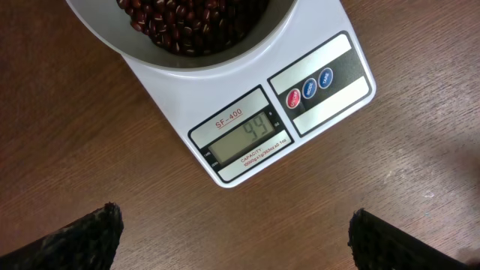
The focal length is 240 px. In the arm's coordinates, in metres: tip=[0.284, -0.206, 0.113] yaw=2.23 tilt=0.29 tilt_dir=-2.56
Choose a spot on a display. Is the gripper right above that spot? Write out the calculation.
Display: at (249, 133)
Spot straight below the gripper: (236, 155)
Offset right in the image: about 0.010 m
Offset up in the image: about 0.018 m
Image right, in the arm's axes = (cos(yaw), sin(yaw)) = (cos(2.23), sin(2.23)) = (-0.612, 0.790)
Image up, in the arm's axes = (-sin(yaw), cos(yaw)) = (-0.790, -0.612)
Move = offset right * image right + offset up * image up = 0.010 * (-0.612, 0.790) + 0.018 * (-0.790, -0.612) = (-0.020, -0.003) m
Goal = tip + move = (0.284, -0.206) + (-0.020, -0.003) = (0.264, -0.209) m
Distance to move = sqrt((-0.020)^2 + (-0.003)^2) = 0.02022 m
Lined up (within 0.02 m)? 0.02022 >= 0.02, so no
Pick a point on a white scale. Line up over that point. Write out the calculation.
White scale: at (247, 106)
Spot straight below the gripper: (236, 155)
Offset right in the image: about 0.008 m
Offset up in the image: about 0.040 m
Image right, in the arm's axes = (cos(yaw), sin(yaw)) = (cos(2.23), sin(2.23)) = (-0.612, 0.790)
Image up, in the arm's axes = (-sin(yaw), cos(yaw)) = (-0.790, -0.612)
Move = offset right * image right + offset up * image up = 0.008 * (-0.612, 0.790) + 0.040 * (-0.790, -0.612) = (-0.036, -0.018) m
Goal = tip + move = (0.284, -0.206) + (-0.036, -0.018) = (0.248, -0.224) m
Distance to move = sqrt((-0.036)^2 + (-0.018)^2) = 0.040 m
Lined up already (within 0.02 m)? 0.040 >= 0.02, so no
